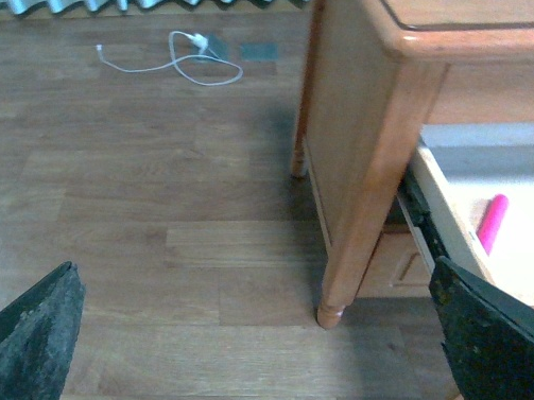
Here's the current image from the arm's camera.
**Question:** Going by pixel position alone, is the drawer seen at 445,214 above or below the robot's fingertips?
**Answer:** The drawer seen at 445,214 appears above the robot's fingertips in the image.

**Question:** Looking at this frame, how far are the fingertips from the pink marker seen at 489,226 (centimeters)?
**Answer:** Measured at the fingertips, my distance to the pink marker seen at 489,226 is 44 centimeters.

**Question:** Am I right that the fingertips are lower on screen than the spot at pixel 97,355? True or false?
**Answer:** False.

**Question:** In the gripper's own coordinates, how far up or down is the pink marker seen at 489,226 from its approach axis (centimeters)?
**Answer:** For the arm to point straight at the pink marker seen at 489,226, its up/down shift in the end effector's frame is 18 centimeters down.

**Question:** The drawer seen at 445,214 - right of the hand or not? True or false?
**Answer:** true

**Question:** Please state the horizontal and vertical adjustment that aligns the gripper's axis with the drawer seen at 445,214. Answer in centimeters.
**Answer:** To center the drawer seen at 445,214 on the tool axis, the gripper moves 20 centimeters right and 13 centimeters down.

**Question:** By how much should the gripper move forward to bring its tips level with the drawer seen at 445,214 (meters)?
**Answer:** Only counting the approach direction, the drawer seen at 445,214 is forward of the fingertip plane by 0.23 meters.

